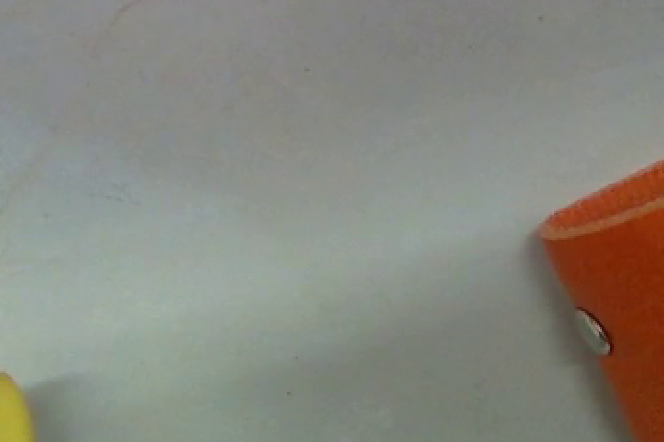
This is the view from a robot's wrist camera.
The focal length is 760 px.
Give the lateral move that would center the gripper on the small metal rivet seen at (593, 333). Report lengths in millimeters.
right by 24 mm
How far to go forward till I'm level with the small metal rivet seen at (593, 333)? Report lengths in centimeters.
0.5 cm
